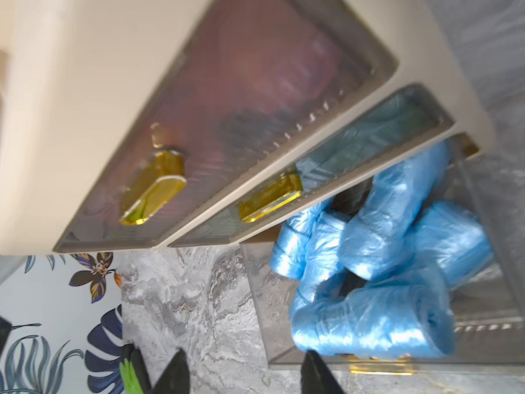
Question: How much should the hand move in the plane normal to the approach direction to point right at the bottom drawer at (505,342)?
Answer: 0.172m right, 0.075m down

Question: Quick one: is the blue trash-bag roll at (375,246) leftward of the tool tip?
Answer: no

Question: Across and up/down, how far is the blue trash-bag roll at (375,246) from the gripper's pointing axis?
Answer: 0.084m right, 0.021m down

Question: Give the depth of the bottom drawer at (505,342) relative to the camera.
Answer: about 0.192m

